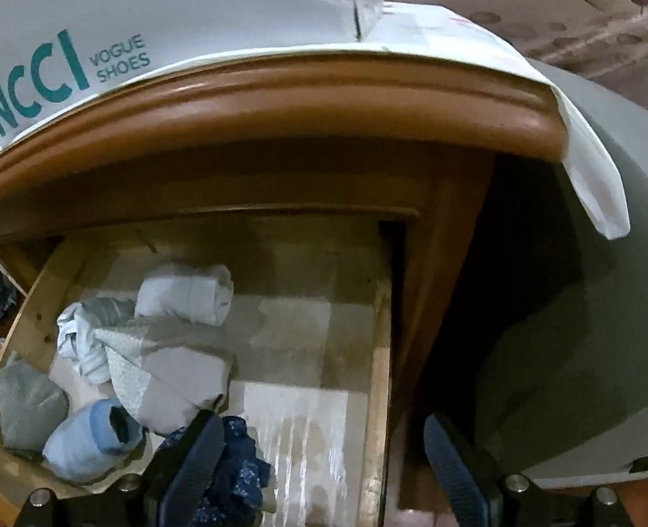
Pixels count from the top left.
### What's the length of the vector from pixel (447, 216) to pixel (520, 423)?
A) 20.6 cm
B) 10.4 cm
C) 41.0 cm
A

### Depth of pixel (361, 297) from the viewer?
A) 14.1 cm
B) 62.9 cm
C) 29.8 cm
D) 133.1 cm
C

### Pixel (361, 297) from pixel (102, 345), distance?
A) 12.1 cm
B) 3.4 cm
C) 22.7 cm
D) 6.5 cm
C

### From the camera's point of view, is pixel (79, 270) more than 18 cm away?
A) Yes
B) No
A

### What is the distance between the camera and pixel (202, 423)?
A) 5.5 cm
B) 9.1 cm
C) 3.3 cm
D) 2.0 cm
B

### I want to know how far pixel (276, 486) is from the camera.
A) 19.4 cm
B) 63.9 cm
C) 35.2 cm
D) 116.2 cm
A

